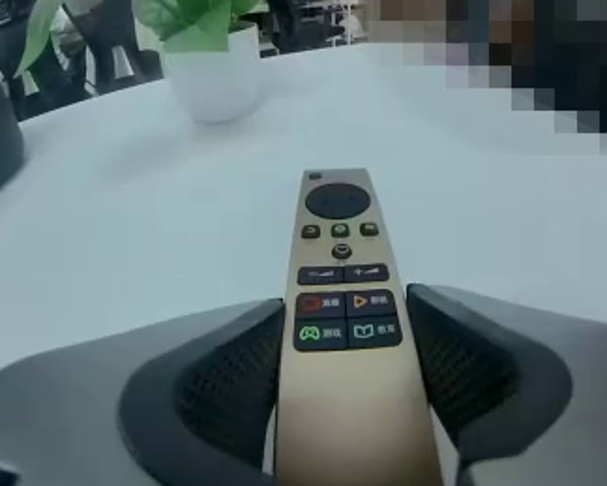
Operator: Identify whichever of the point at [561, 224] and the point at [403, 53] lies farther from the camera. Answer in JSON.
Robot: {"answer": "point at [403, 53]"}
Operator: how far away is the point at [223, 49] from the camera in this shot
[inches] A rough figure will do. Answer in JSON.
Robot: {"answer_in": 6}
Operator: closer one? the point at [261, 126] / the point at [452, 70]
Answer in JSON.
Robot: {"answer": "point at [261, 126]"}
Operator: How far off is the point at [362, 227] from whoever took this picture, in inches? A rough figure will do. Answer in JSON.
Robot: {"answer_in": 5}
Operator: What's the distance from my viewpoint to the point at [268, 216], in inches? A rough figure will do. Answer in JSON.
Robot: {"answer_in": 7}
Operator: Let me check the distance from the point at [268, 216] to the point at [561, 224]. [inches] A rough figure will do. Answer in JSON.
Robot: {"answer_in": 7}
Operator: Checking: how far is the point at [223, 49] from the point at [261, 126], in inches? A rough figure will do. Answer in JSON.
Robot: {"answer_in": 4}
